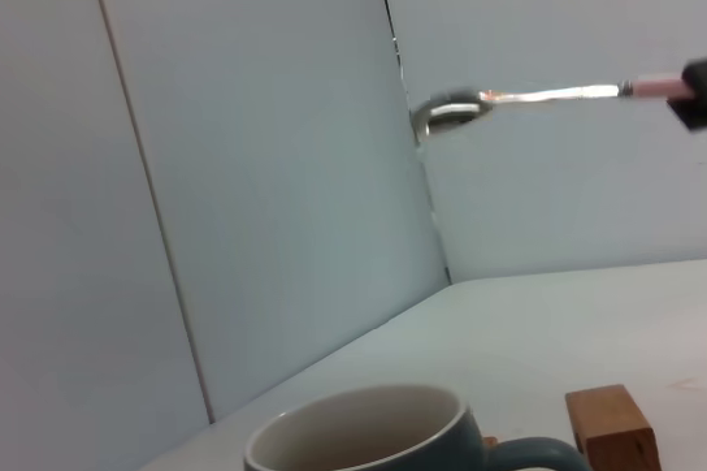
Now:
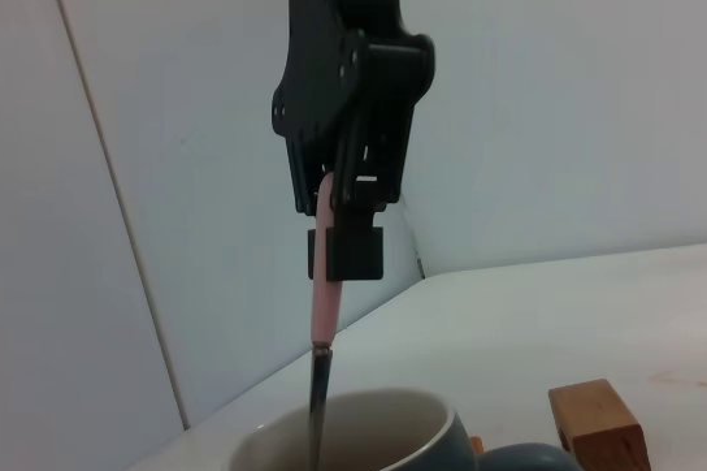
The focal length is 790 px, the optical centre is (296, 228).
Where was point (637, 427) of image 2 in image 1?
[649, 430]
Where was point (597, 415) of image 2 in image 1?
[610, 418]
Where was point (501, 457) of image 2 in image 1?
[510, 449]
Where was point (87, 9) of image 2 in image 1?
[129, 14]
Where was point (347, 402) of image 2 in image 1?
[366, 395]
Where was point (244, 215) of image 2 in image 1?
[274, 216]
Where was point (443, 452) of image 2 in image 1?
[453, 441]
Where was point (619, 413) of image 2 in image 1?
[632, 416]
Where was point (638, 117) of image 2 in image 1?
[668, 129]
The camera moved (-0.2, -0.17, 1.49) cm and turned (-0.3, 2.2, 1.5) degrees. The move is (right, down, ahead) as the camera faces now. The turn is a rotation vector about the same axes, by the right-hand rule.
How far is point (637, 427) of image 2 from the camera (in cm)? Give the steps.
In image 1: (649, 430)
Lens distortion: small
Corrected for the turn = (649, 430) rotated by (0.3, -2.2, -1.5) degrees = (618, 414)
Parallax in x = 618 − 637 = -19 px
Pixels from centre = 618 − 296 = 322 px
Depth = (focal length × move right − pixels from centre × move ahead) / parallax = (790 × (-0.2) − 322 × 1.49) / (-19) = (-158 − 479.78) / (-19) = -637.78 / (-19) = 33.6 cm
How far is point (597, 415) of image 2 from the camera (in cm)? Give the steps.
In image 1: (610, 418)
Lens distortion: small
Corrected for the turn = (610, 418) rotated by (0.3, -2.2, -1.5) degrees = (580, 403)
Parallax in x = 580 − 597 = -17 px
Pixels from centre = 580 − 296 = 284 px
Depth = (focal length × move right − pixels from centre × move ahead) / parallax = (790 × (-0.2) − 284 × 1.49) / (-17) = (-158 − 423.16) / (-17) = -581.16 / (-17) = 34.2 cm
